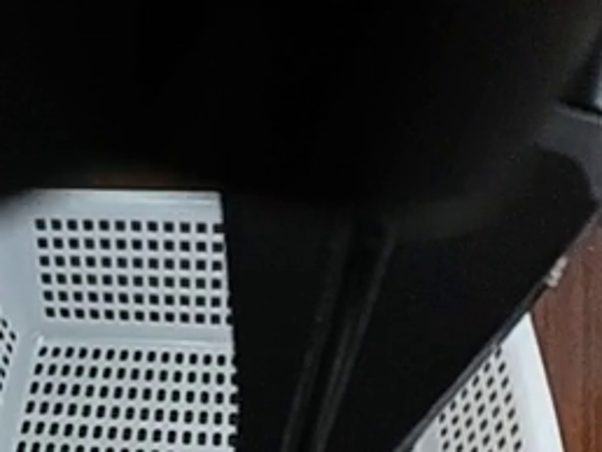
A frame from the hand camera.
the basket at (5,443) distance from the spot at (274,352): 42.1 cm
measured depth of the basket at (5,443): 45.4 cm
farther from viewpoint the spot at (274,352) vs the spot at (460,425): the spot at (460,425)
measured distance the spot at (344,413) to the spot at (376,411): 0.4 cm
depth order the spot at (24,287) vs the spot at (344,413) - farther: the spot at (24,287)
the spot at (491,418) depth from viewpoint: 42.6 cm
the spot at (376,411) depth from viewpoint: 9.2 cm
